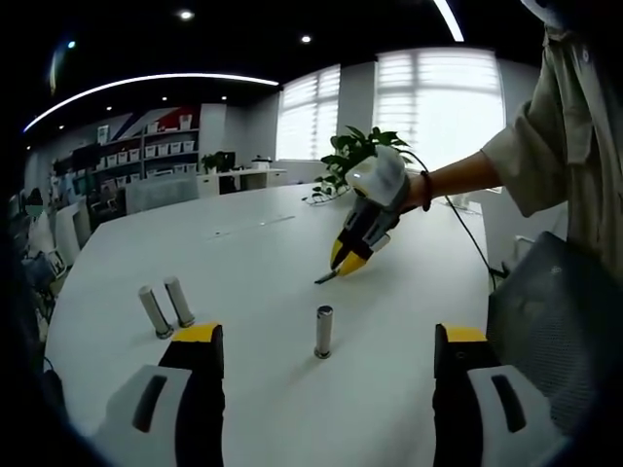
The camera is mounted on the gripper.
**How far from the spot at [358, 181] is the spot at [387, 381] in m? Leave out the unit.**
0.24

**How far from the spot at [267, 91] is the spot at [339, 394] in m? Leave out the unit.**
5.37

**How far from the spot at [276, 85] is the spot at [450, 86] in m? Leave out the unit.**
3.36

